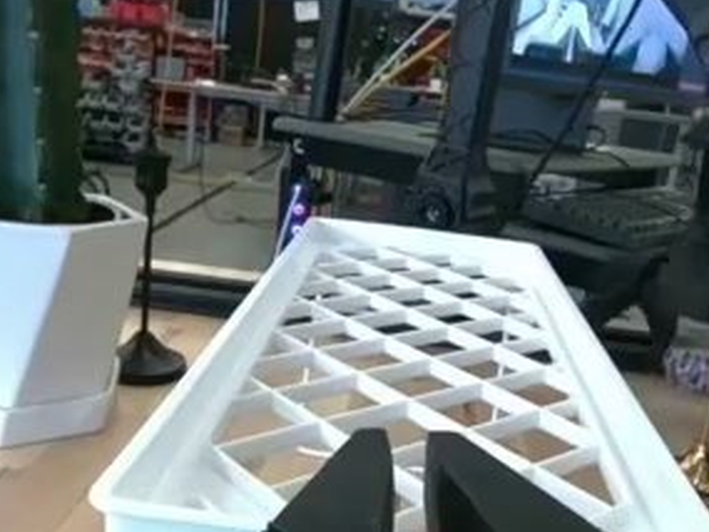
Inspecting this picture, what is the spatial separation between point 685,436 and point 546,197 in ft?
1.365

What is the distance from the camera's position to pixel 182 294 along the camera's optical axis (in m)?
0.794

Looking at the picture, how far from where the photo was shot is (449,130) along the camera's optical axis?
70.9 cm

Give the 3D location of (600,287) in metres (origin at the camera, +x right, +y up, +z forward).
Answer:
(0.235, -0.021, 0.777)

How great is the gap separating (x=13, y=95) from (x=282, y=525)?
0.440 m

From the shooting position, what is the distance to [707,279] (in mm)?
621

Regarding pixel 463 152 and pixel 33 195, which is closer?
pixel 33 195

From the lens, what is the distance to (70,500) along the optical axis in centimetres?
42.3

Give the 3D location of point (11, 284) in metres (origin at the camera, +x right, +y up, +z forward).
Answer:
(-0.198, -0.011, 0.459)

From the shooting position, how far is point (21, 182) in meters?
0.477

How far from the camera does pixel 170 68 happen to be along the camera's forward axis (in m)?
4.553

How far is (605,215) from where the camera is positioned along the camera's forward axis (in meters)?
0.961

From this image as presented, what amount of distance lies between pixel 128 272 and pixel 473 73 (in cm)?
34.9

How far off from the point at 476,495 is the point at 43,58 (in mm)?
432

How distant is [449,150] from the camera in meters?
0.714

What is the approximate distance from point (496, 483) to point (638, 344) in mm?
759

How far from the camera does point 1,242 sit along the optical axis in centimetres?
45.1

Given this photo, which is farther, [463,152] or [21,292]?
[463,152]

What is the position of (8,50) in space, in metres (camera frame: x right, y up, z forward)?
(-0.189, 0.117, 0.445)

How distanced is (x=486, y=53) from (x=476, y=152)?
0.273ft

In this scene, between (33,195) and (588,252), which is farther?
(588,252)
